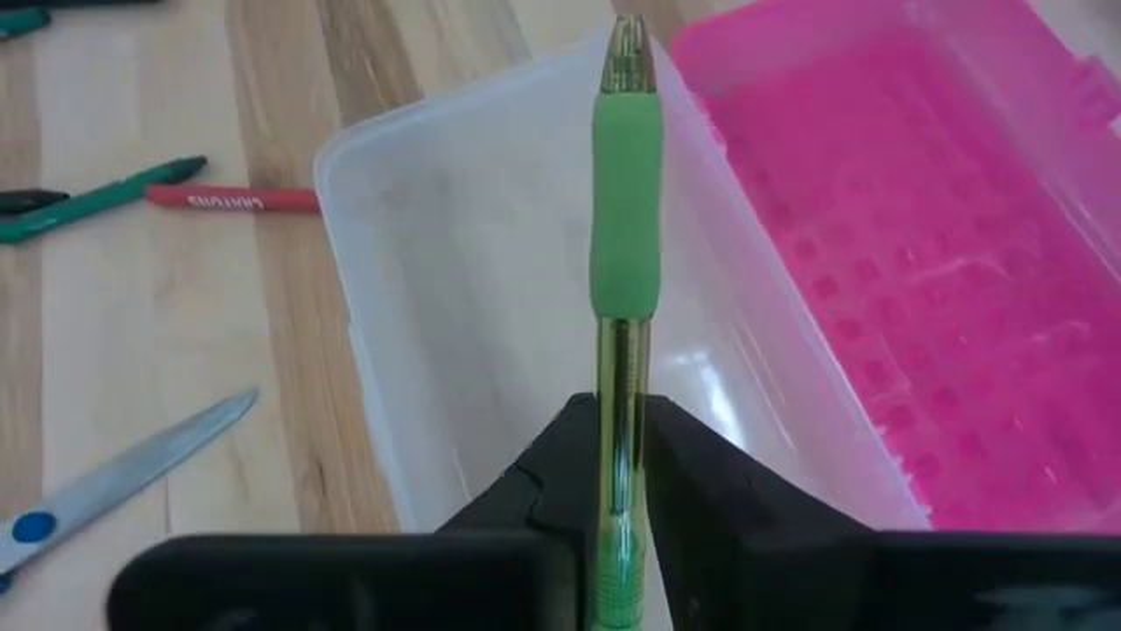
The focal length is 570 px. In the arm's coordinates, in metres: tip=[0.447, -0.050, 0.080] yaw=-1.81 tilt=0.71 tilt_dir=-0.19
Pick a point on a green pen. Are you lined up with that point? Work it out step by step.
Green pen: at (620, 195)
Where the gripper would land if lowered straight down: (617, 418)
Error right in the image ≈ 0.000 m
Error up in the image ≈ 0.029 m
Image right, in the arm's axes = (cos(yaw), sin(yaw)) = (cos(-1.81), sin(-1.81)) = (-0.237, -0.972)
Image up, in the arm's axes = (-sin(yaw), cos(yaw)) = (0.972, -0.237)
Move = error right * image right + error up * image up = 0.000 * (-0.237, -0.972) + 0.029 * (0.972, -0.237) = (0.028, -0.007) m
Target = tip + move = (0.447, -0.050) + (0.028, -0.007) = (0.475, -0.057) m
Distance to move = sqrt(0.028^2 + (-0.007)^2) = 0.029 m
Lined up (within 0.02 m)? 0.029 >= 0.02, so no
